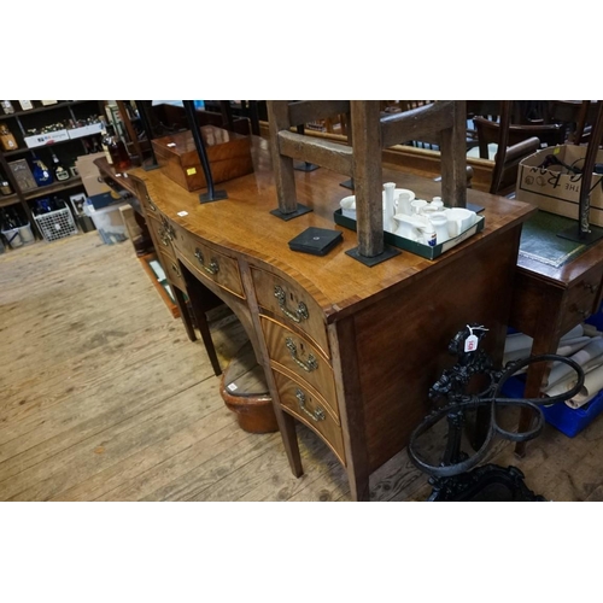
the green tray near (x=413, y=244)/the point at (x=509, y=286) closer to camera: The green tray near (x=413, y=244)
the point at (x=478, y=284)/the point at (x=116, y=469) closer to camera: The point at (x=478, y=284)
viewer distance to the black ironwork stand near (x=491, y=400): 1.88 m
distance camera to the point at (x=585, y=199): 2.08 m
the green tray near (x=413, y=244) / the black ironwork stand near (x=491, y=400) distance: 0.51 m
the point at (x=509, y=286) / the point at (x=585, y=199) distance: 0.37 m
